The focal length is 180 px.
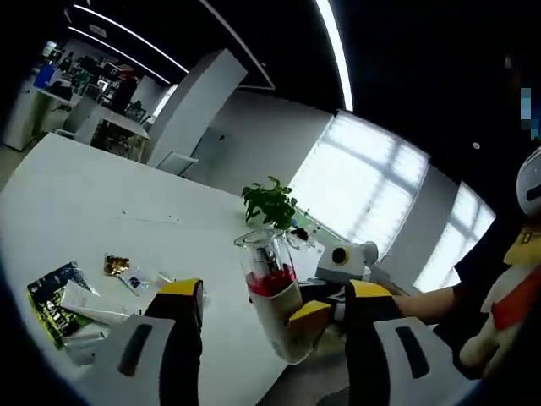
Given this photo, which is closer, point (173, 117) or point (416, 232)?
point (416, 232)

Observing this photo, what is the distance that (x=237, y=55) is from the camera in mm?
2473

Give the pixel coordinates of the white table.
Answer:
[101,194]

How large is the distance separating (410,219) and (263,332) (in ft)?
8.22

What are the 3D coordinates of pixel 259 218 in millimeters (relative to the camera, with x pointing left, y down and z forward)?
(93, 101, 1119)

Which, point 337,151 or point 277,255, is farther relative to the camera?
point 337,151

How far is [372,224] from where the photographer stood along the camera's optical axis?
222.4cm

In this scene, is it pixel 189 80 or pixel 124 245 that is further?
pixel 189 80

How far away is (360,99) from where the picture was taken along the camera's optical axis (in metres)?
2.26

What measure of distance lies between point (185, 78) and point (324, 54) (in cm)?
232.1

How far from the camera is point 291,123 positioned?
9.589 feet

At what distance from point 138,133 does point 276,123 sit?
2313 millimetres

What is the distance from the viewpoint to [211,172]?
333.7 cm

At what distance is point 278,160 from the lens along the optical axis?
113.56 inches

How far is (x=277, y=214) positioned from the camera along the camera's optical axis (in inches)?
42.64

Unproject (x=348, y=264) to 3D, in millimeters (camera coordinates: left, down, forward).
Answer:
(-103, 86, 224)

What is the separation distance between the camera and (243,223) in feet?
3.51

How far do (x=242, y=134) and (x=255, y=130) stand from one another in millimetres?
286
